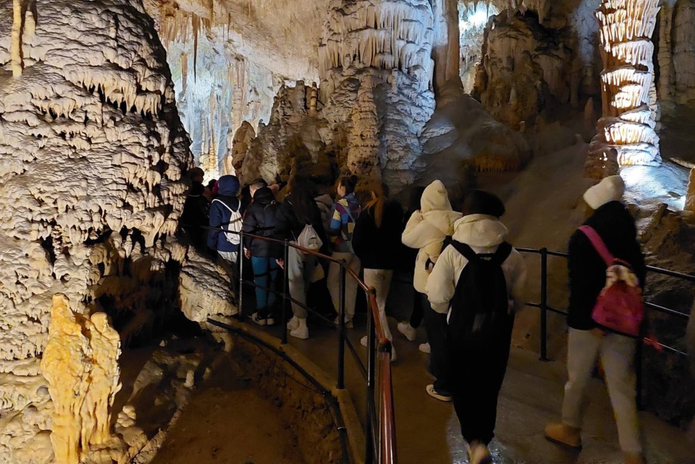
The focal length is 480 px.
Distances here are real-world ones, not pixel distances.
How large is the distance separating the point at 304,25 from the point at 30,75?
10396mm

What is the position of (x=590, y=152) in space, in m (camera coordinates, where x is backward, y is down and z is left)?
(-8.66, -1.45, -4.44)

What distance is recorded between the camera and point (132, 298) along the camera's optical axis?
4902 millimetres

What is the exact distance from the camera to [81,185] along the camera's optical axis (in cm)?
449

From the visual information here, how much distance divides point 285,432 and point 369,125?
21.1 feet

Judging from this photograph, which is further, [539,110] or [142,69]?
[539,110]

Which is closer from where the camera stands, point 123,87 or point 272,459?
point 272,459

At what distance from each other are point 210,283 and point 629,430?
4.27 m

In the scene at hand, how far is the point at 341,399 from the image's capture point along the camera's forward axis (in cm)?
353

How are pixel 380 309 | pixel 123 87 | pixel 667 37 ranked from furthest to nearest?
1. pixel 667 37
2. pixel 123 87
3. pixel 380 309

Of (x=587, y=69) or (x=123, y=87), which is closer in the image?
(x=123, y=87)

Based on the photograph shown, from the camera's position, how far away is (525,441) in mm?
2982

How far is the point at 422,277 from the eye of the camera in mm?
3271

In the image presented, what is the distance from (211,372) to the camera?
522 cm

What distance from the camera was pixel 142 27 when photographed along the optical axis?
5.20 m

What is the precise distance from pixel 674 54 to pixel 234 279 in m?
13.9

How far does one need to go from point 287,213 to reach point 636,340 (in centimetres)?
353

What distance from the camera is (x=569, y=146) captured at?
11406mm

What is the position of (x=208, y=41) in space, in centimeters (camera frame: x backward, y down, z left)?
(-1520, -607, 445)

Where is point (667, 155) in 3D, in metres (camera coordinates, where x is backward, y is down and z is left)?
(-11.07, -1.78, -7.46)

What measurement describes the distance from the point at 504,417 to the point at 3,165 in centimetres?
475

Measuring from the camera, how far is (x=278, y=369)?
4.71 meters

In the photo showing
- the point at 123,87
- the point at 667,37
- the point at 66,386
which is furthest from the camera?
the point at 667,37
